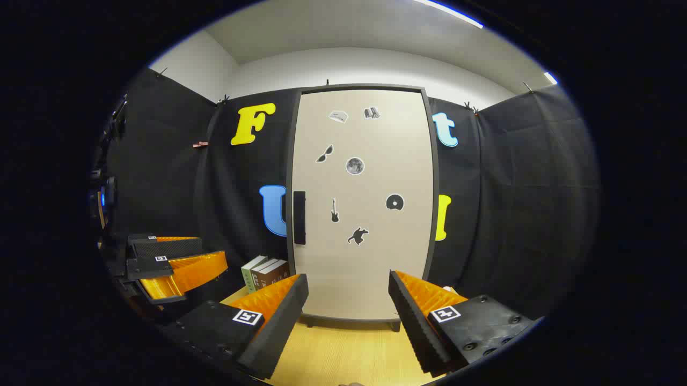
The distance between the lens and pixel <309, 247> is 42.8 cm.
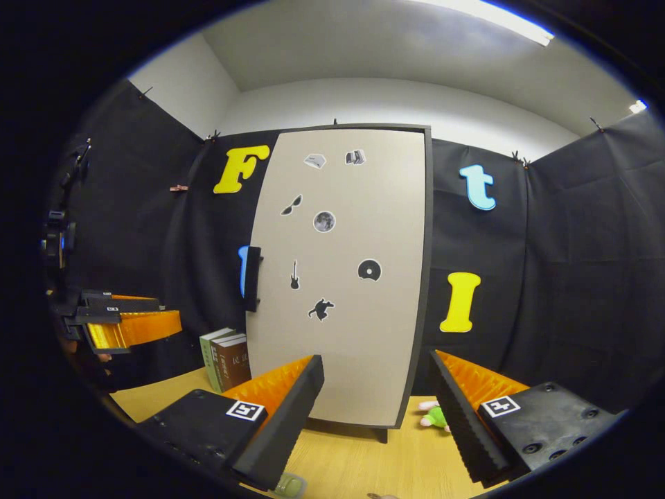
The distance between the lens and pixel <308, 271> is 44.4 cm.
